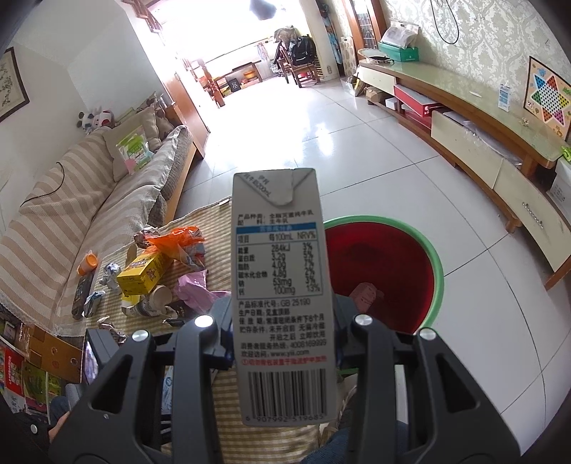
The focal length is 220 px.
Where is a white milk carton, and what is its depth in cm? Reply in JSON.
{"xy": [282, 285], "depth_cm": 7.7}
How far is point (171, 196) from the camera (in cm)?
113.4
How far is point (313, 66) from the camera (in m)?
2.290
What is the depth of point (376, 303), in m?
0.437
